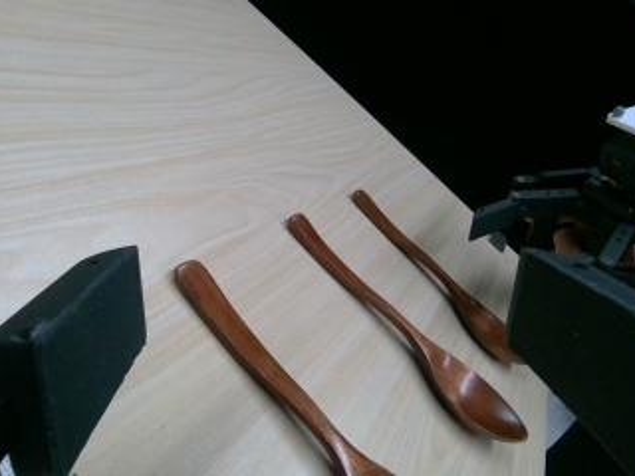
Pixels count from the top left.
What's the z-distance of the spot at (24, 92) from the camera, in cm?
21.7 centimetres, roughly.
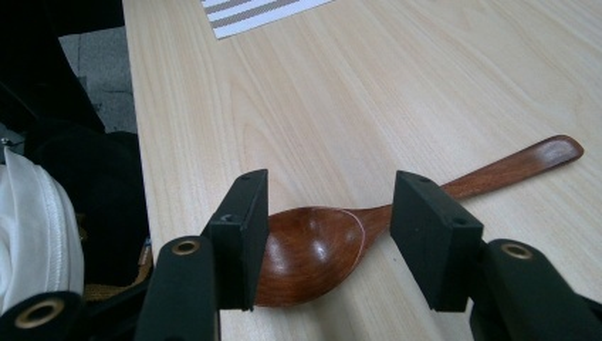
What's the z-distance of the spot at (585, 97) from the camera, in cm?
17.5 centimetres, roughly.
